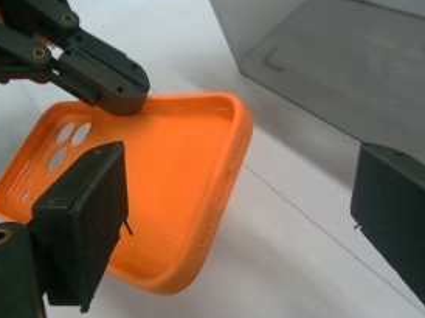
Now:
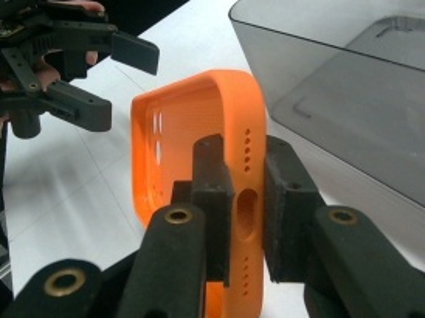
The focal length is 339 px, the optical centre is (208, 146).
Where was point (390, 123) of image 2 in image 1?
[371, 77]
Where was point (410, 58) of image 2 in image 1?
[388, 1]
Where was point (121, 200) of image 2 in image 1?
hidden
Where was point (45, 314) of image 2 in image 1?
on the gripper
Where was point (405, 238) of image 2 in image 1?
hidden
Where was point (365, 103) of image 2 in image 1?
[344, 54]
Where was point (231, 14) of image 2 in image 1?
out of view
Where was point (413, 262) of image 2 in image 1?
hidden
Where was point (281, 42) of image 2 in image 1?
out of view
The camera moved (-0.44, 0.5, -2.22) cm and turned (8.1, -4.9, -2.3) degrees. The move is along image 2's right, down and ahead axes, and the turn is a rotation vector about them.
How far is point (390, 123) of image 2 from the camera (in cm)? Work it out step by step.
Same point in image 1: (371, 77)
Lens distortion: small
Without the rotation = (371, 77) rotated by (-8.1, 4.9, 2.3) degrees = (407, 131)
Disparity in x = 407 - 390 = 17 px
Pixels from centre = 407 - 208 = 199 px
Depth = (focal length * move right - pixels from centre * move ahead) / disparity = (339 * (-0.44) - 199 * (-2.22)) / 17 = (-149.16 - (-441.78)) / 17 = 292.62 / 17 = 17.2 cm
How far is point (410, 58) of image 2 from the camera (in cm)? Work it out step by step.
Same point in image 1: (388, 1)
Lens distortion: small
Without the rotation = (388, 1) rotated by (-8.1, 4.9, 2.3) degrees = (422, 57)
Disparity in x = 422 - 410 = 12 px
Pixels from centre = 422 - 208 = 214 px
Depth = (focal length * move right - pixels from centre * move ahead) / disparity = (339 * (-0.44) - 214 * (-2.22)) / 12 = (-149.16 - (-475.08)) / 12 = 325.92 / 12 = 27.2 cm
